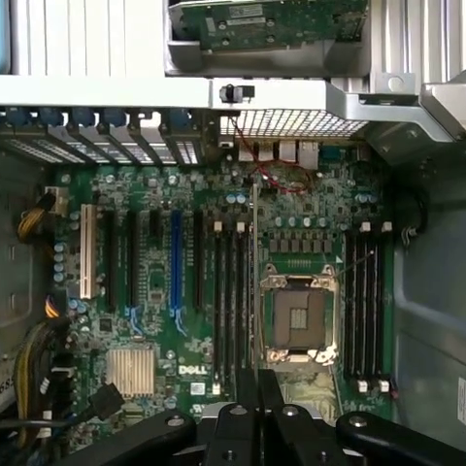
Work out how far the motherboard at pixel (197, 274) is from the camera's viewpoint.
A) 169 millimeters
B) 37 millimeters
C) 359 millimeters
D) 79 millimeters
C)
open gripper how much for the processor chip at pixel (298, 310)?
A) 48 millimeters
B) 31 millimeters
A)
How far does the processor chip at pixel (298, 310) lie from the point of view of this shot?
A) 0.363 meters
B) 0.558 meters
A)
